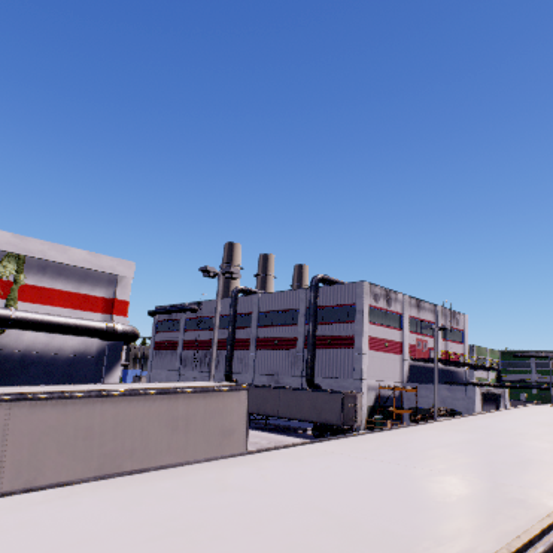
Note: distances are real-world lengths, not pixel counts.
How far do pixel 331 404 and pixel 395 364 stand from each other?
50.1 feet

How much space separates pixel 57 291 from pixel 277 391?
23.8 m

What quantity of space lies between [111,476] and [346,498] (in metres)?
1.77

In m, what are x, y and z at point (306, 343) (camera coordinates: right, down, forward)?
(3.41, 7.77, 53.47)

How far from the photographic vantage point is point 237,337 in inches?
2443

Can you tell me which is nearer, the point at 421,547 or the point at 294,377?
the point at 421,547

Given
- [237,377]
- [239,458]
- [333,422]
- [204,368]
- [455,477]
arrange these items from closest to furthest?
1. [455,477]
2. [239,458]
3. [333,422]
4. [237,377]
5. [204,368]

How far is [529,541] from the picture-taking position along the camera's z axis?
8.24 ft

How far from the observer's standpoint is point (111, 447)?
43.1 feet

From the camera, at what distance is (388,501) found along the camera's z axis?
3.08 m

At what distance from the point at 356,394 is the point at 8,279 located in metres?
26.8

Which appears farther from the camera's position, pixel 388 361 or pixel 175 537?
pixel 388 361

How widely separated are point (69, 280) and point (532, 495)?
27.6 meters

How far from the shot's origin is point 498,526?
103 inches

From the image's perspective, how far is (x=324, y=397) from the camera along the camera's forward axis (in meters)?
40.3

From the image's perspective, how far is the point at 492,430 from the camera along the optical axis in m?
6.40

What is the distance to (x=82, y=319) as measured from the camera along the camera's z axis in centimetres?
2627

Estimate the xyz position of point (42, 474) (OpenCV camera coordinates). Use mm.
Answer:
(-5774, 4955, 11864)

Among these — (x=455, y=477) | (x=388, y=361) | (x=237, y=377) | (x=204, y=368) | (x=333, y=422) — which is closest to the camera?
(x=455, y=477)

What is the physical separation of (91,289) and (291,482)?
26.9 m

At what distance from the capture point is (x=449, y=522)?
2685 millimetres

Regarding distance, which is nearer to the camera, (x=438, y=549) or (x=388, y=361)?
(x=438, y=549)

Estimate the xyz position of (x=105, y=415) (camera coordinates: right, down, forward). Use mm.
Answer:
(-4685, 3858, 13135)
